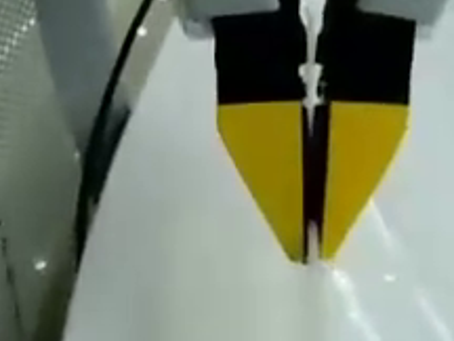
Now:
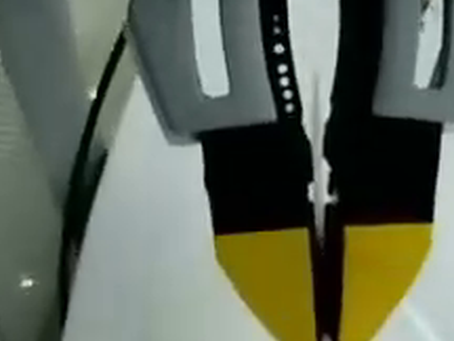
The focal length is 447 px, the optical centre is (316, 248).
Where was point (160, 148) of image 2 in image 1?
[180, 113]
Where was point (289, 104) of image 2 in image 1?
moved
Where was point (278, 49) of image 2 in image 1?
moved
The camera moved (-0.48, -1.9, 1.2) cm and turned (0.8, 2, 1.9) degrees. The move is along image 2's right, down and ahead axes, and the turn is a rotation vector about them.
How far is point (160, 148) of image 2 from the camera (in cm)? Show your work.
In image 1: (180, 113)
Lens distortion: too large to triangulate
Depth ≈ 25.4 cm
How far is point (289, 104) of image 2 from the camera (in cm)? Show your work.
In image 1: it moved, so can't triangulate
Depth ≈ 9.6 cm
